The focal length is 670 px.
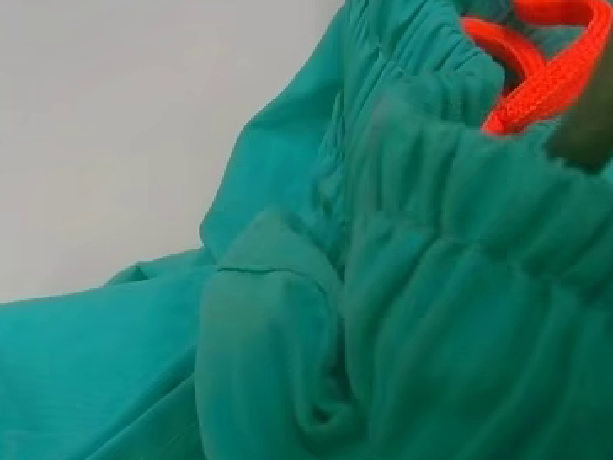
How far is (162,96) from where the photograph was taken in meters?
0.262

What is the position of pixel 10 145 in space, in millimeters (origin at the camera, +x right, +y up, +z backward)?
(-118, 33, -267)

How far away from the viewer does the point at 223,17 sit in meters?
0.282

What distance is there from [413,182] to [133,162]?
0.192 meters

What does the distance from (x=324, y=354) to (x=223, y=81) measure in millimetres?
208

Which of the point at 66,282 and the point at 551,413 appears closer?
the point at 551,413

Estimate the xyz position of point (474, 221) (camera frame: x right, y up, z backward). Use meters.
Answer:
(0.017, 0.001, -0.067)

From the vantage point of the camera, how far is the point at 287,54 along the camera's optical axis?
0.259 m

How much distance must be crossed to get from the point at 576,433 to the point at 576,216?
0.85 inches

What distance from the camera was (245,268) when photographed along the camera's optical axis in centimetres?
7.2

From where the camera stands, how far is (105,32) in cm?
29.6

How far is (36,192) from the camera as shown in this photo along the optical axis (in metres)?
0.247

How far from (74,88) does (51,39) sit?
1.62 inches

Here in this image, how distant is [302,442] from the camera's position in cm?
6.3

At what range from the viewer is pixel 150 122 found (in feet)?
0.838

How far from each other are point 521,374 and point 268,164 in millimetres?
114

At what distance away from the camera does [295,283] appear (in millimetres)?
68

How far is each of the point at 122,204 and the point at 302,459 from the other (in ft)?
0.609

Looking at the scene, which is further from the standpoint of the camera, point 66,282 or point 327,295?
point 66,282

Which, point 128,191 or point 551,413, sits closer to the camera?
point 551,413

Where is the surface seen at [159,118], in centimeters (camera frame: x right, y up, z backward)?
(-5.6, 4.2, -25.6)
